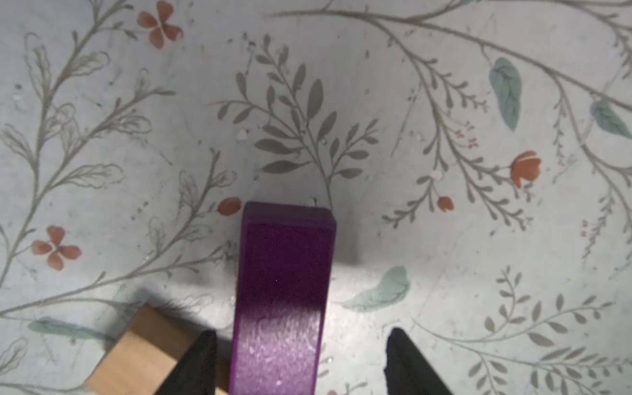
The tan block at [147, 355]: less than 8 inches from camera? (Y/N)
Y
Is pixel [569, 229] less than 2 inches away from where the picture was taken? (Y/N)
N
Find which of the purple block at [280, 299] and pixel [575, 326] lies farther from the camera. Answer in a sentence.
Of the purple block at [280, 299] and pixel [575, 326], the camera is farther from pixel [575, 326].
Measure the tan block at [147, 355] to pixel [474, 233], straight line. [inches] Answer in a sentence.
Pixel [474, 233] lies at a distance from the tan block at [147, 355] of about 4.5 inches.
